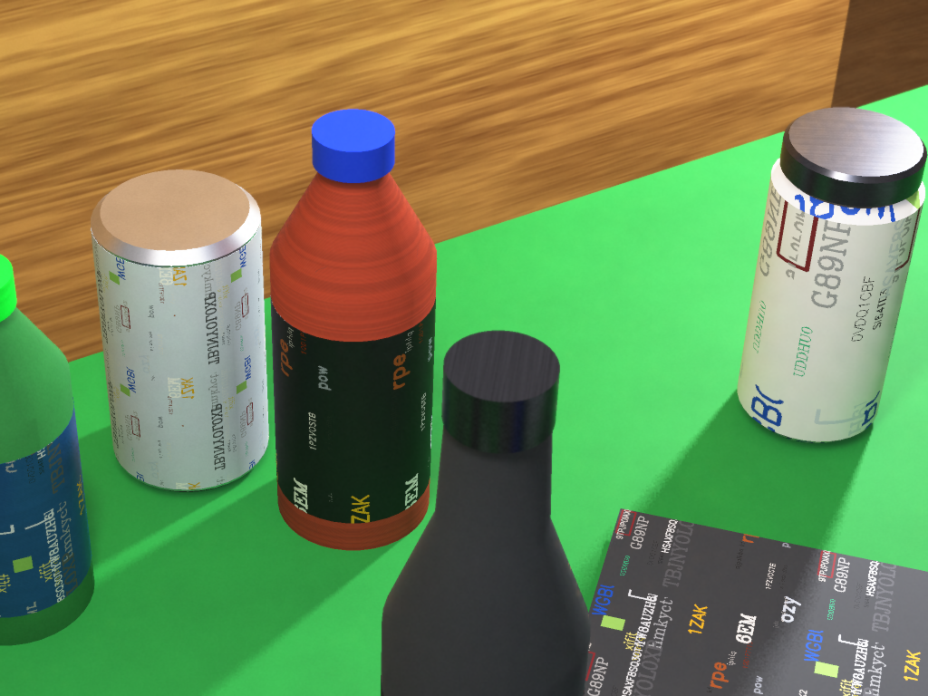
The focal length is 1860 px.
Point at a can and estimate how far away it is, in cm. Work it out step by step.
Location: (182, 328)
Edges: (172, 169), (189, 492)
Size in pixels = √((189 - 172)² + (492 - 169)²) = 323 px
Real size ≈ 13.3 cm
Distance = focal length · real size / size in pixels = 1860 · 13.3 / 323 = 76.6 cm
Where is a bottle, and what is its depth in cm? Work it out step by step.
Location: (352, 344)
Edges: (272, 329), (434, 329)
Size in pixels = 434 - 272 = 162 px
Real size ≈ 6.2 cm
Distance = focal length · real size / size in pixels = 1860 · 6.2 / 162 = 71.2 cm
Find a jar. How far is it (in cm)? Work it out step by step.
Location: (831, 273)
Edges: (792, 439), (864, 109)
Size in pixels = √((864 - 792)² + (439 - 109)²) = 338 px
Real size ≈ 14.6 cm
Distance = focal length · real size / size in pixels = 1860 · 14.6 / 338 = 80.3 cm
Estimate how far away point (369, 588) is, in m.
0.738
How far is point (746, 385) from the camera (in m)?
0.820
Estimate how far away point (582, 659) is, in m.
0.526
